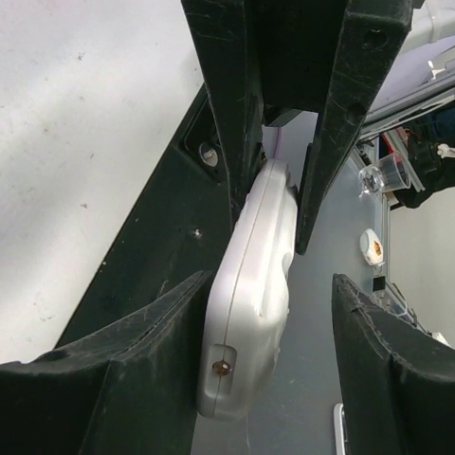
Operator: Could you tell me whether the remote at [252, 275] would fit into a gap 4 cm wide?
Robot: Yep
